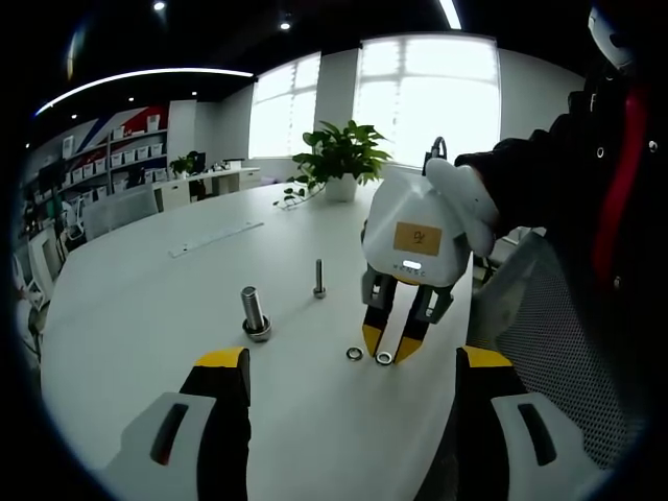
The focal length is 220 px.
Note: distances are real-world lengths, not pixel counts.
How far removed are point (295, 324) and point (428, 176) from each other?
0.24 meters

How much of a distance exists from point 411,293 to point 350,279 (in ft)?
0.36

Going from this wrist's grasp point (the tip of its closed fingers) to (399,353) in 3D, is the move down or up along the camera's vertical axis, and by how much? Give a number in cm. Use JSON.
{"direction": "down", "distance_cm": 4.1}

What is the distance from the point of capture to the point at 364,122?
8.125ft

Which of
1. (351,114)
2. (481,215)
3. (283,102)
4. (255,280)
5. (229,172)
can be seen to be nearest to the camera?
(481,215)

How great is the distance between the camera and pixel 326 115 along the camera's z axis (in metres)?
2.67

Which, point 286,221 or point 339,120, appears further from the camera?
point 339,120

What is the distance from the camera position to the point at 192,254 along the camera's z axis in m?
0.42

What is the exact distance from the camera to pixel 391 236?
118 mm

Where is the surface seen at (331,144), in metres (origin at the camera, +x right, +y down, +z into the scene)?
(-0.066, -0.465, 0.840)

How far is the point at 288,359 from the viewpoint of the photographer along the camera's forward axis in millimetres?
221

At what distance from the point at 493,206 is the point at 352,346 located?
215 mm

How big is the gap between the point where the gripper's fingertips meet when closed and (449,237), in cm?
8.5

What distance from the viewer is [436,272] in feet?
0.36

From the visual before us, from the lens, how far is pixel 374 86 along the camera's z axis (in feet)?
7.23

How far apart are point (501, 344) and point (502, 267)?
0.496 feet

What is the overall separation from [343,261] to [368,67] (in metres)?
3.02

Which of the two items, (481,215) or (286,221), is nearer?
(481,215)

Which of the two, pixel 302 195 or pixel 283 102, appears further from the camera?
pixel 283 102

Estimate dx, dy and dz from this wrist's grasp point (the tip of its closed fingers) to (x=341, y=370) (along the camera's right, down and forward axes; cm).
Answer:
(-0.9, 6.4, 10.0)

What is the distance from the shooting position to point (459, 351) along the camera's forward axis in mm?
99

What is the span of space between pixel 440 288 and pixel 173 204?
3.00m

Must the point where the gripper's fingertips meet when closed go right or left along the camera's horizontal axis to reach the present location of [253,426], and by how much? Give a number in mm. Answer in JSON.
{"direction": "left", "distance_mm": 88}

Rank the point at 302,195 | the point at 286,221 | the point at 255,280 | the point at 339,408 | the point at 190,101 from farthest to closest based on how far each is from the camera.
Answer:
the point at 190,101 → the point at 302,195 → the point at 286,221 → the point at 255,280 → the point at 339,408

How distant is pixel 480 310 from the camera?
30.7cm

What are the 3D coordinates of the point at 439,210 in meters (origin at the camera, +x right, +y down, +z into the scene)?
(0.049, -0.024, 0.108)

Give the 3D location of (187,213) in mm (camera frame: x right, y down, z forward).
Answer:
(-656, -174, 724)
